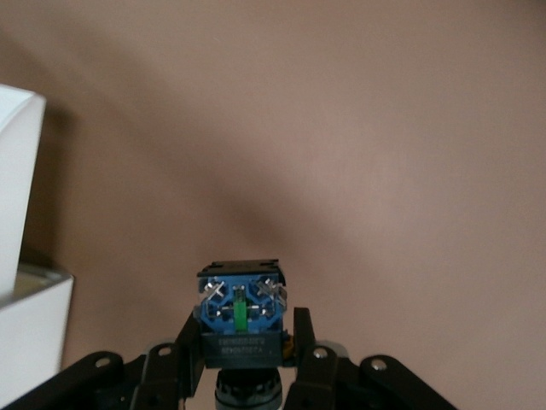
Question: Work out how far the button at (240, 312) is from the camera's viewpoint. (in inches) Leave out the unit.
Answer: 5.1

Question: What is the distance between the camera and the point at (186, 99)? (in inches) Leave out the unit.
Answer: 14.5

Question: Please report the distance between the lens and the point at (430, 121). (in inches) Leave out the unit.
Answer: 13.6

